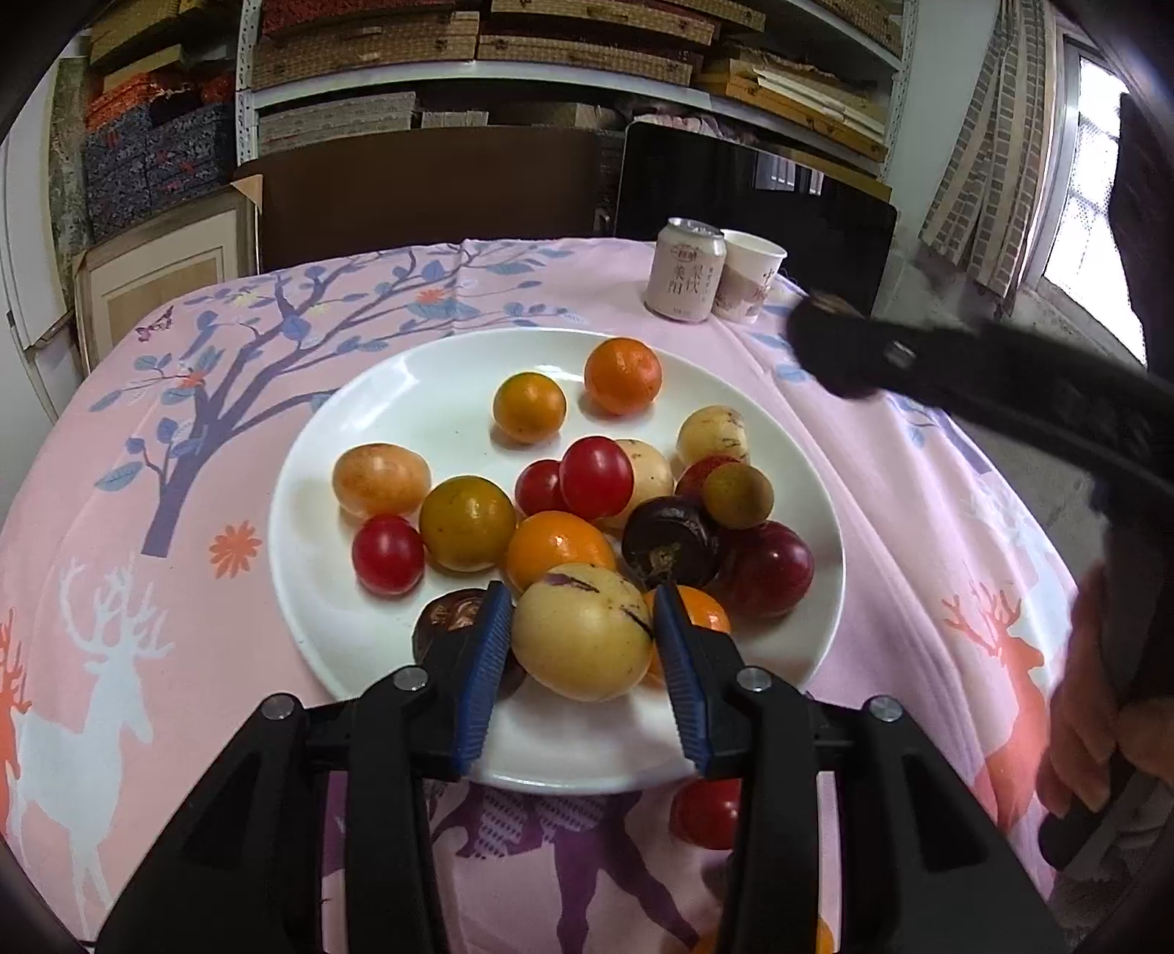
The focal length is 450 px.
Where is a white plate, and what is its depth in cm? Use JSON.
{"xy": [430, 398], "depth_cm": 24.3}
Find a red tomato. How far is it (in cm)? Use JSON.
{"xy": [596, 481], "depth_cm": 17.0}
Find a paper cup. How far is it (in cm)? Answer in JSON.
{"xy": [752, 260], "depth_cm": 36.9}
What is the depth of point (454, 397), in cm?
25.1
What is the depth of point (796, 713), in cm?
6.4
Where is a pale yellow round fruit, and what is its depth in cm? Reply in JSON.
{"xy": [580, 634], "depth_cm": 10.7}
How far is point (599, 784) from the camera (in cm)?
10.5
